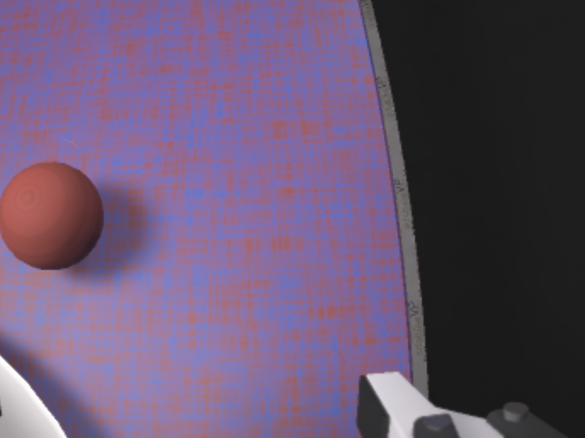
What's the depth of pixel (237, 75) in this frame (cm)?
23.6 centimeters
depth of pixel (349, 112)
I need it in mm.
233 millimeters
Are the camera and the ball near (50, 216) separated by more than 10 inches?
No
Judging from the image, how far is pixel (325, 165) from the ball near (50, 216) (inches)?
4.9 inches
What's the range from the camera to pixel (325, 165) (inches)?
8.8 inches
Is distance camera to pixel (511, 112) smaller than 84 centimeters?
Yes
